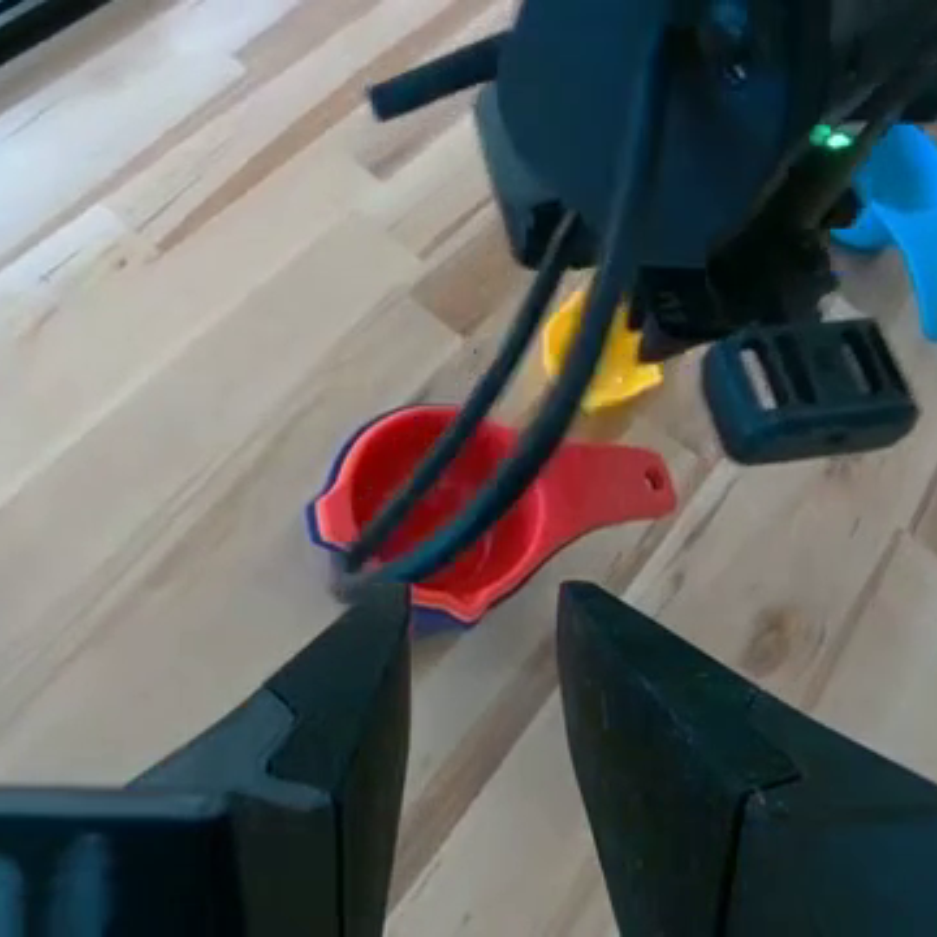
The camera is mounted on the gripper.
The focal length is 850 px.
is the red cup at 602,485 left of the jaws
No
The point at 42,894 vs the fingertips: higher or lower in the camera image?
Lower
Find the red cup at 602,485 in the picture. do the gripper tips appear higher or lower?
Lower
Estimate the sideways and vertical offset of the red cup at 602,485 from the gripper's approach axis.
Right: 6.1 cm / down: 6.2 cm
